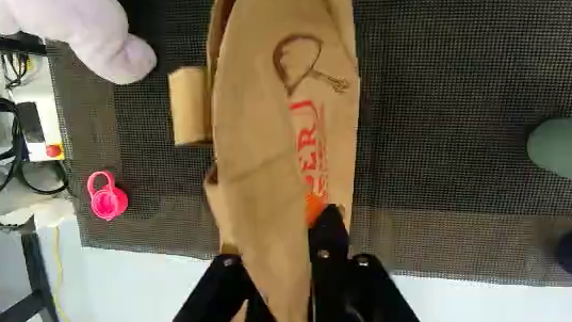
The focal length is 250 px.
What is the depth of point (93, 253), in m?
1.287
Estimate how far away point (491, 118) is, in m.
0.356
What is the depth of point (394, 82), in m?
0.363
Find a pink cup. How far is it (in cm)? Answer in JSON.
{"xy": [109, 200], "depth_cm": 43.4}
